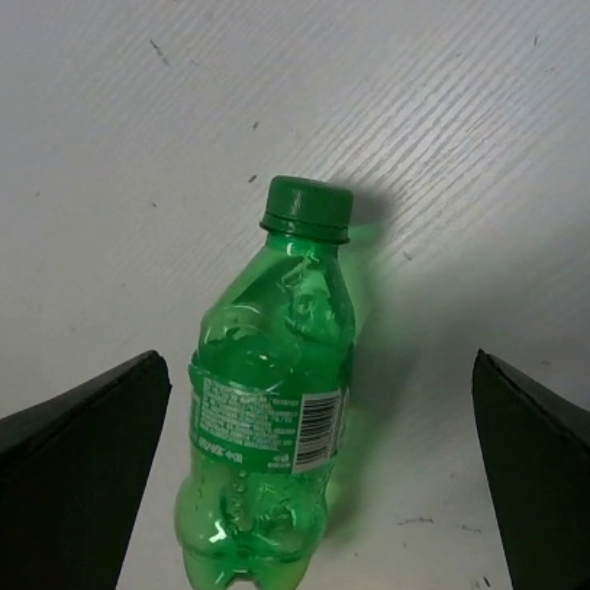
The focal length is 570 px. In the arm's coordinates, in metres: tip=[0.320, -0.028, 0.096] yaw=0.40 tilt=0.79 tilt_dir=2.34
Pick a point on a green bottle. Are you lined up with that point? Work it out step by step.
Green bottle: at (268, 428)
Spot straight below the gripper: (402, 314)
Gap right in the image: about -0.031 m
Gap up in the image: about -0.032 m
Image right, in the arm's axes = (cos(yaw), sin(yaw)) = (cos(0.40), sin(0.40)) = (0.921, 0.389)
Image up, in the arm's axes = (-sin(yaw), cos(yaw)) = (-0.389, 0.921)
Move = gap right * image right + gap up * image up = -0.031 * (0.921, 0.389) + (-0.032) * (-0.389, 0.921) = (-0.016, -0.042) m
New position = tip + move = (0.320, -0.028) + (-0.016, -0.042) = (0.304, -0.070) m
Distance to move = sqrt((-0.016)^2 + (-0.042)^2) = 0.045 m
Lined up (within 0.02 m)? 0.045 >= 0.02, so no
